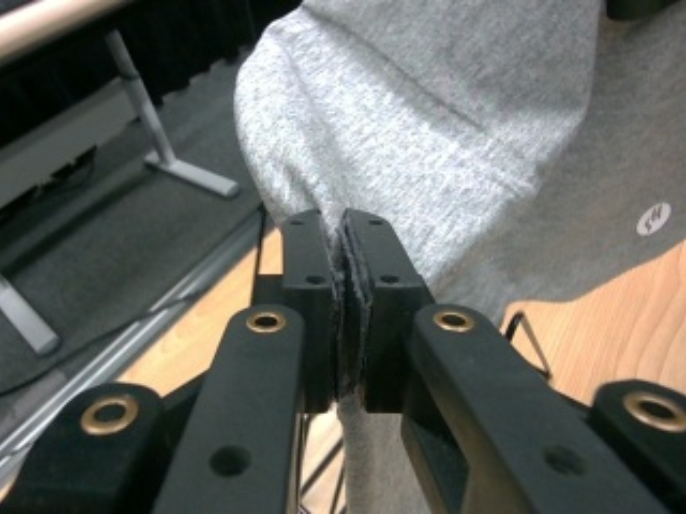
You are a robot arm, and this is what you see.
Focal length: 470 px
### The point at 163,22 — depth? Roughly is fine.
about 2.0 meters

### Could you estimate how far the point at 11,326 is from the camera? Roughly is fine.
about 1.3 meters

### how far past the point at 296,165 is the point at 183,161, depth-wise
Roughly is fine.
about 1.6 meters

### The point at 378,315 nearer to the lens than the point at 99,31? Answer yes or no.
yes

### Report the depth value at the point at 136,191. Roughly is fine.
about 1.7 meters

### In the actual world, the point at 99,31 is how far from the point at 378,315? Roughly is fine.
about 1.1 meters

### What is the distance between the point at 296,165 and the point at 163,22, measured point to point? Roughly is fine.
about 2.2 meters

